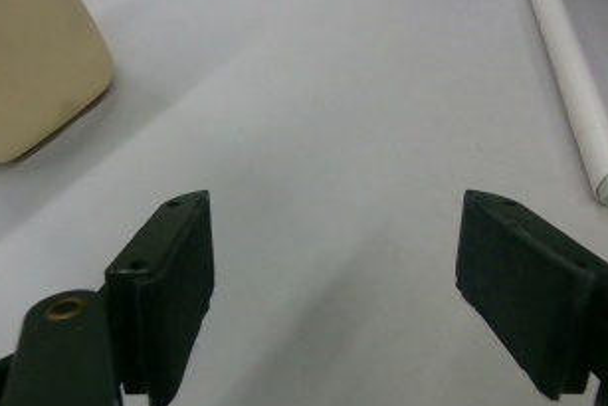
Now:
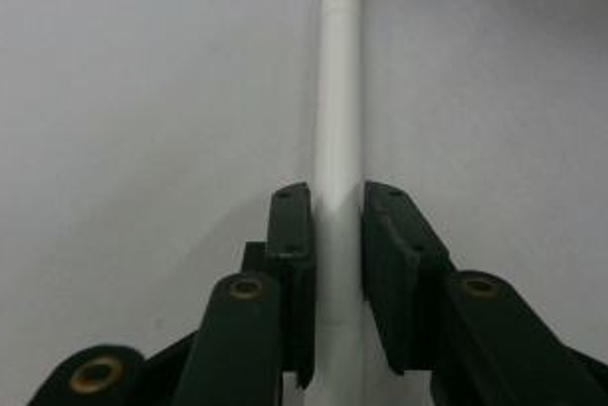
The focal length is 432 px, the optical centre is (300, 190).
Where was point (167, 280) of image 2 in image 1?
[478, 131]
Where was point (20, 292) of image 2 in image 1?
[390, 141]
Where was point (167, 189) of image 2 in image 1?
[460, 88]
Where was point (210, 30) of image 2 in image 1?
[454, 8]
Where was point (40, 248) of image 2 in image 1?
[393, 120]
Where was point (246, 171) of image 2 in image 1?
[506, 77]
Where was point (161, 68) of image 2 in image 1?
[430, 29]
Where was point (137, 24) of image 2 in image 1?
[405, 8]
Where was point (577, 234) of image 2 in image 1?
out of view
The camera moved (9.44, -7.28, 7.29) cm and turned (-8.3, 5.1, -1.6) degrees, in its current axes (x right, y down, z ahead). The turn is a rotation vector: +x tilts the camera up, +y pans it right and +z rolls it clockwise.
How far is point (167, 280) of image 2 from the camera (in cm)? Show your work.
Same point in image 1: (478, 131)
Lens distortion: small
Without the rotation = (478, 131) rotated by (8.3, -5.1, 1.6) degrees = (441, 73)
Shift in x = 441 − 167 = 274 px
Pixels from centre = 441 − 300 = 141 px
Depth = (focal length × move right − pixels from centre × move ahead) ÷ shift = (432 × 9.44 − 141 × 7.29) ÷ 274 = (4078.08 − 1027.89) ÷ 274 = 3050.19 ÷ 274 = 11.1 cm
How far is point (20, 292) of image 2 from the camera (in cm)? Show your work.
Same point in image 1: (390, 141)
Lens distortion: small
Without the rotation = (390, 141) rotated by (8.3, -5.1, 1.6) degrees = (355, 79)
Shift in x = 355 − 20 = 335 px
Pixels from centre = 355 − 300 = 55 px
Depth = (focal length × move right − pixels from centre × move ahead) ÷ shift = (432 × 9.44 − 55 × 7.29) ÷ 335 = (4078.08 − 400.95) ÷ 335 = 3677.13 ÷ 335 = 11.0 cm
